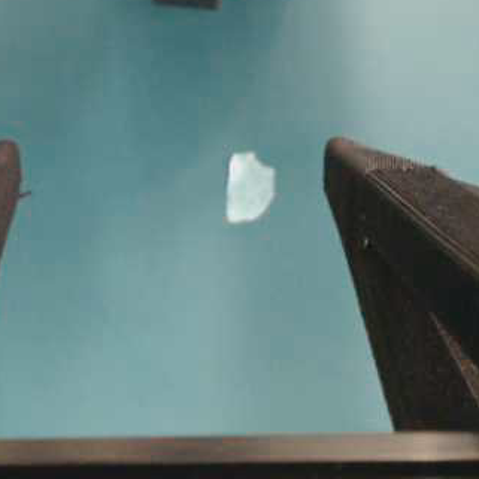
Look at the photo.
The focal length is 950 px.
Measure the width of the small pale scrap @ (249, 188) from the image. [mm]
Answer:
13
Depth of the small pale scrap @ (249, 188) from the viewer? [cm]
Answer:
24.4
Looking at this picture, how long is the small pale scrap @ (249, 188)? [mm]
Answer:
19
